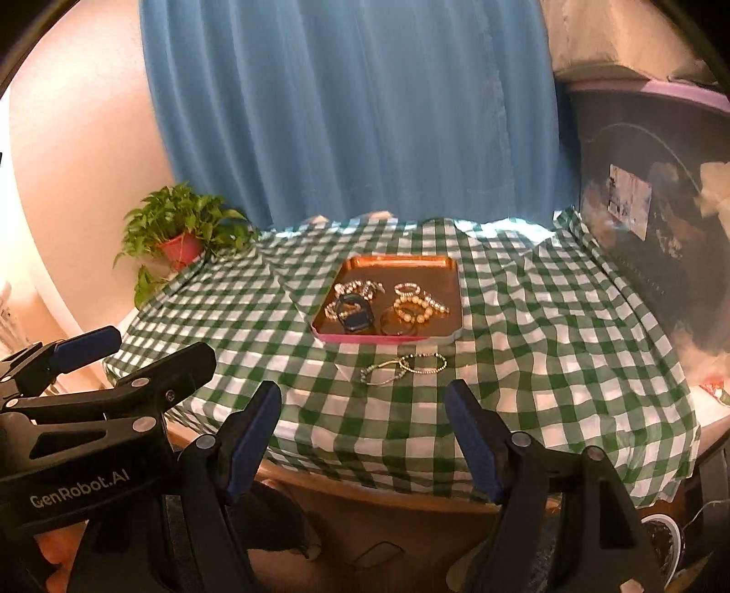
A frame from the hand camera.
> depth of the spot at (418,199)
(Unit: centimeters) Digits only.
70.0
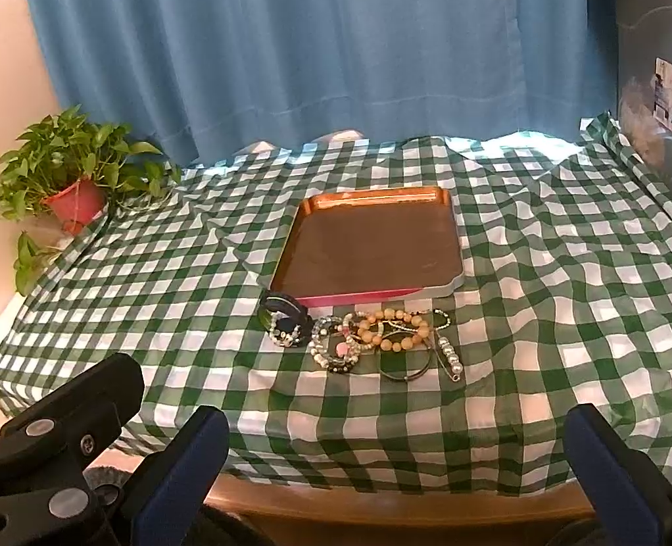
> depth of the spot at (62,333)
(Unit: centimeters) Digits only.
59.2
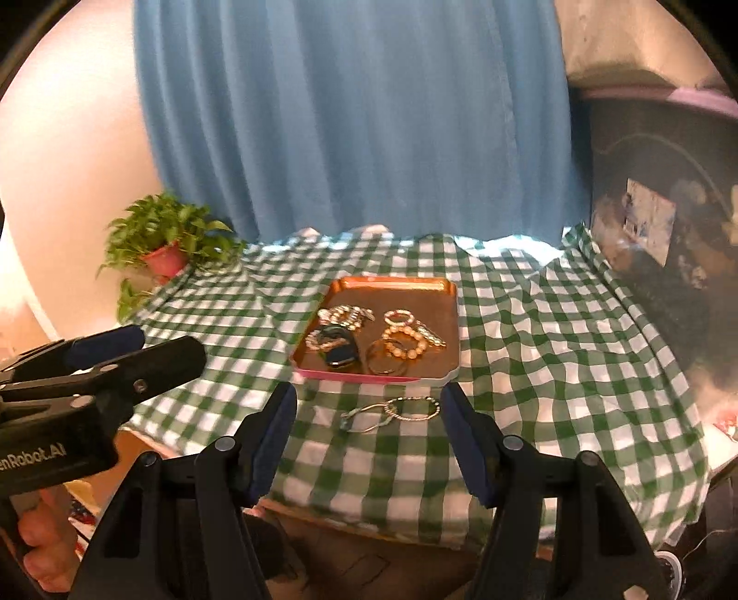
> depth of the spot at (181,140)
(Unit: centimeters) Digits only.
62.5
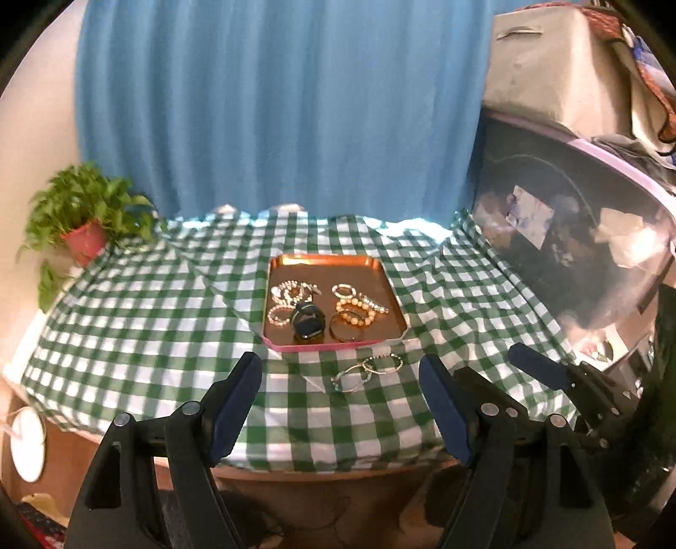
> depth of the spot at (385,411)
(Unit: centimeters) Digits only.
34.3
